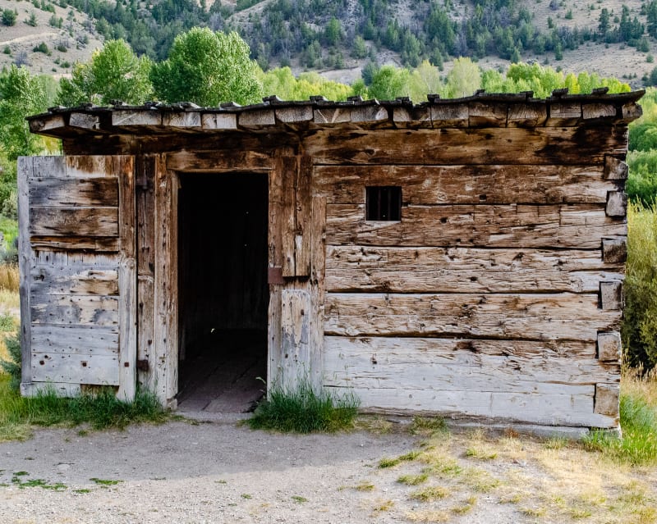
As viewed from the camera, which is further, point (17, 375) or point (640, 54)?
point (640, 54)

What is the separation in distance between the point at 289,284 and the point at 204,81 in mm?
33494

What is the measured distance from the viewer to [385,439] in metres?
5.44

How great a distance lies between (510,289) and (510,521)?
2197 millimetres

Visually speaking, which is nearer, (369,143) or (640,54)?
(369,143)

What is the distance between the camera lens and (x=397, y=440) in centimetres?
539

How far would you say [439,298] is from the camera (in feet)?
18.6

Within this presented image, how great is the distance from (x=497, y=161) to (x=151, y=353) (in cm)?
356

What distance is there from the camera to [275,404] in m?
5.77

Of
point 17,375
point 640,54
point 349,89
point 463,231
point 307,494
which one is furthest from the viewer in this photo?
point 640,54

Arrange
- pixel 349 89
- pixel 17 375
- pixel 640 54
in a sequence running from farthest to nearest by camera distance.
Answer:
pixel 640 54
pixel 349 89
pixel 17 375

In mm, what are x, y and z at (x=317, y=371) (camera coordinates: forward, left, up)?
(5812, 100, -982)

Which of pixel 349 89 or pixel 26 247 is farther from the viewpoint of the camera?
pixel 349 89

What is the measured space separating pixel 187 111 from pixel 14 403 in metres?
3.19

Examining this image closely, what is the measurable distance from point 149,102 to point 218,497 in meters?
3.28

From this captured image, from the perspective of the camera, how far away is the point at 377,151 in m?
5.68

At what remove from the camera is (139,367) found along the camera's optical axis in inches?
236

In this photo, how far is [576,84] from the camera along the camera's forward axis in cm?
3647

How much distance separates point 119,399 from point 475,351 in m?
3.26

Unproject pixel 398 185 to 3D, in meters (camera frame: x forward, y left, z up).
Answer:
(5.66, -0.61, 0.67)

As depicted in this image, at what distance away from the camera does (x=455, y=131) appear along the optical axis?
5594 millimetres

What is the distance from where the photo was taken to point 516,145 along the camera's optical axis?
18.2ft

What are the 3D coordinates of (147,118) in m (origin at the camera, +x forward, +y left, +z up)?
(5.43, 1.52, 1.21)
